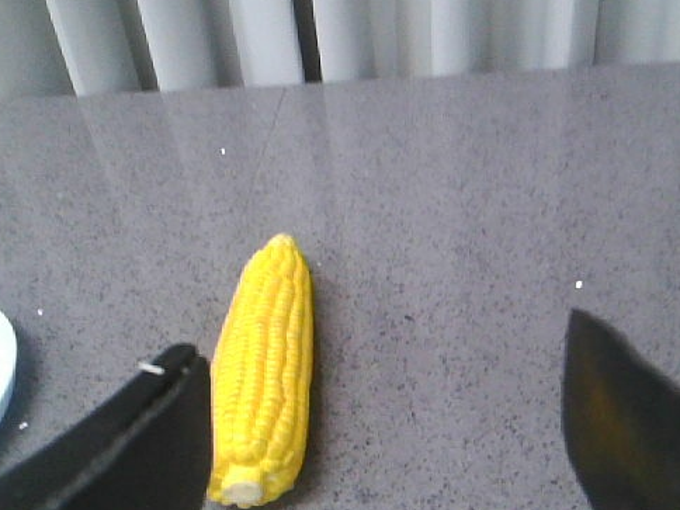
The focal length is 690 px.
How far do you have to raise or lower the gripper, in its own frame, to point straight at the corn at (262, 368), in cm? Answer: down: 12
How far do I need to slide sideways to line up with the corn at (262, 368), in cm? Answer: left: 6
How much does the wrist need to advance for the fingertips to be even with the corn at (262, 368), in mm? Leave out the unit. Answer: 175
